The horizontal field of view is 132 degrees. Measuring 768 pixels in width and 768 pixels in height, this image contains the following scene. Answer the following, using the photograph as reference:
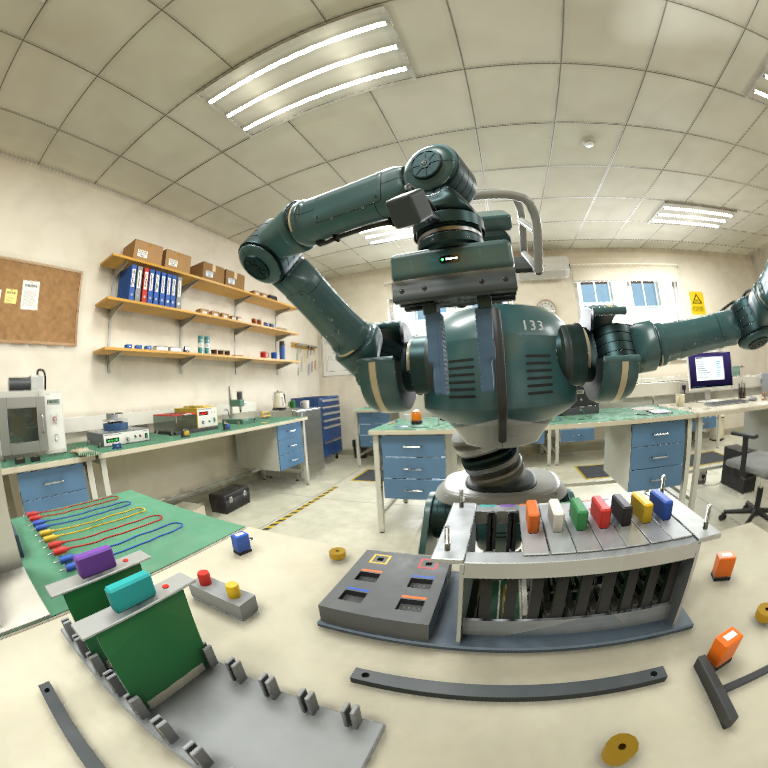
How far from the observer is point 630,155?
1.80 meters

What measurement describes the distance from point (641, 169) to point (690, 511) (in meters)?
3.37

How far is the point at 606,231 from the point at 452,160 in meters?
4.55

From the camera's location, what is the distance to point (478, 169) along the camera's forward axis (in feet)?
7.92

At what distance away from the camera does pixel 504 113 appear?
1669mm

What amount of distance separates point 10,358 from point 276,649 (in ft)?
8.60

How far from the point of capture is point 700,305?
3.33 metres

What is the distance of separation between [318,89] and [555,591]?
7.813 ft

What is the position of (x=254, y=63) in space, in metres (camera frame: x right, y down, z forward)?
(-0.714, -1.767, 1.127)

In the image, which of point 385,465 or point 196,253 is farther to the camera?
point 196,253

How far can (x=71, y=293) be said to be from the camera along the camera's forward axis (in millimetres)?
1672

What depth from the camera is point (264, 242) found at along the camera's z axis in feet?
1.40

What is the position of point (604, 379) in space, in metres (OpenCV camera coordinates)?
(0.360, -0.007, 0.463)

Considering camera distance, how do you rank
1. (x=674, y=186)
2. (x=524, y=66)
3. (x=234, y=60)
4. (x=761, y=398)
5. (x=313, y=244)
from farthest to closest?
(x=674, y=186)
(x=761, y=398)
(x=524, y=66)
(x=234, y=60)
(x=313, y=244)

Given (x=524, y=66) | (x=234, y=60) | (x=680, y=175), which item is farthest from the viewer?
(x=680, y=175)

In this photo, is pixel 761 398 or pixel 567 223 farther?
pixel 567 223

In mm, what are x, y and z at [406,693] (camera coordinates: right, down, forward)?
(20, 280, 209)

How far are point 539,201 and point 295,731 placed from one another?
3.88 m

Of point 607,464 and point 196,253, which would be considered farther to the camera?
point 196,253

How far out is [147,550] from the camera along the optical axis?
452mm

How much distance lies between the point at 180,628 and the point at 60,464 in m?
1.80

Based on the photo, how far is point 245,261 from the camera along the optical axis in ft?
1.49

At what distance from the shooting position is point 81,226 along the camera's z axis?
1667 mm
